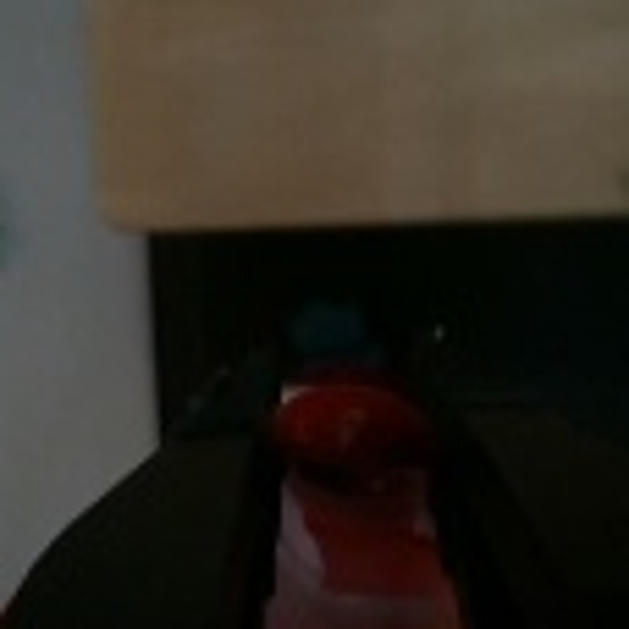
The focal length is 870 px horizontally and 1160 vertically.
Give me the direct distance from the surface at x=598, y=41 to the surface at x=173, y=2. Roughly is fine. It comes to 9 centimeters.
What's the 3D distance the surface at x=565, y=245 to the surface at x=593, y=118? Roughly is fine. Somewhere around 10 centimeters.
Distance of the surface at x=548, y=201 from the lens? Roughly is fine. The surface at x=548, y=201 sits about 19 centimeters away.
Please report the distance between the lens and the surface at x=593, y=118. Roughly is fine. I'd say 19 centimeters.
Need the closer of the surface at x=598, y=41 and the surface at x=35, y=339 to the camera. The surface at x=598, y=41 is closest.
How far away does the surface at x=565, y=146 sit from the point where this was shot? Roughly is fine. Looks like 19 centimeters.
